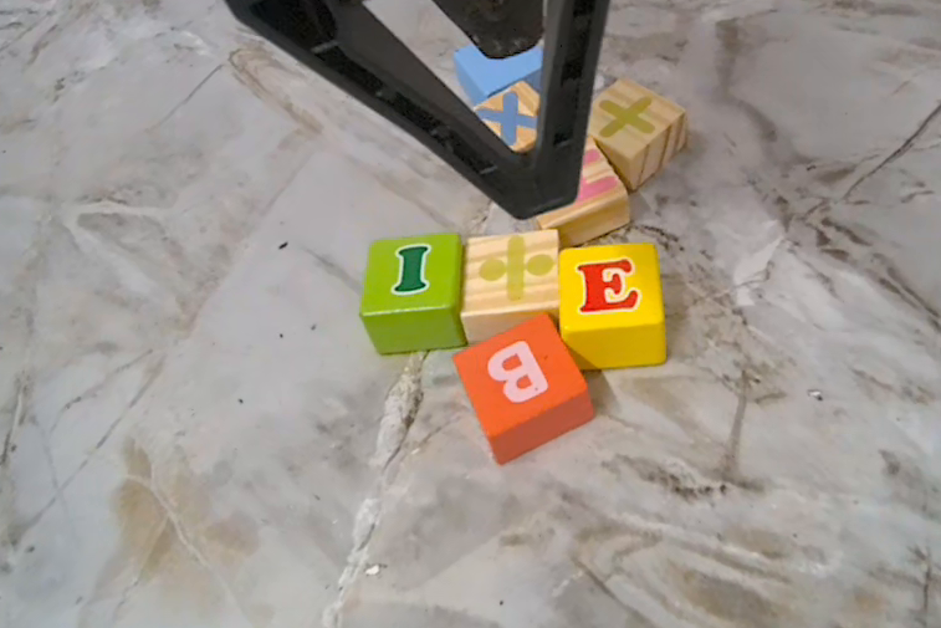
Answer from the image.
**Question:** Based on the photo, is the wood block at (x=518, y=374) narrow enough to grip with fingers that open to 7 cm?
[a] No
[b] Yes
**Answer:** b

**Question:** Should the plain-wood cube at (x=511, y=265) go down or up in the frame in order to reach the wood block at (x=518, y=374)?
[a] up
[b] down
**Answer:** b

